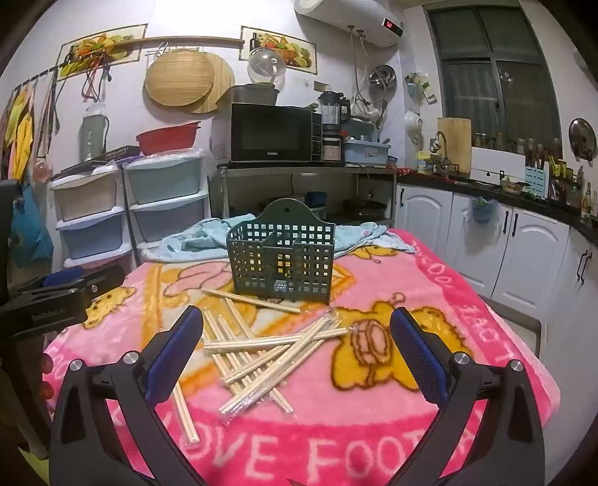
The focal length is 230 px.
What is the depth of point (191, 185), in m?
0.831
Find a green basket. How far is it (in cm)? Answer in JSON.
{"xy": [281, 254], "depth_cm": 36.3}
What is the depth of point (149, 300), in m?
0.368
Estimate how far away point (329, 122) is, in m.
1.112
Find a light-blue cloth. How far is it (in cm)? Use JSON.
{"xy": [202, 242], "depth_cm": 59.7}
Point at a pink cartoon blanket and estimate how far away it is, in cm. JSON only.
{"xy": [360, 415], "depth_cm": 17.8}
